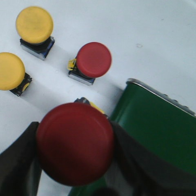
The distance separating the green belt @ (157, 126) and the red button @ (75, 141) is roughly 15.1 cm.
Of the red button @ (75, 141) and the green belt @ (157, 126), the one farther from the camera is the green belt.
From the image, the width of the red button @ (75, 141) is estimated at 3.7 cm.
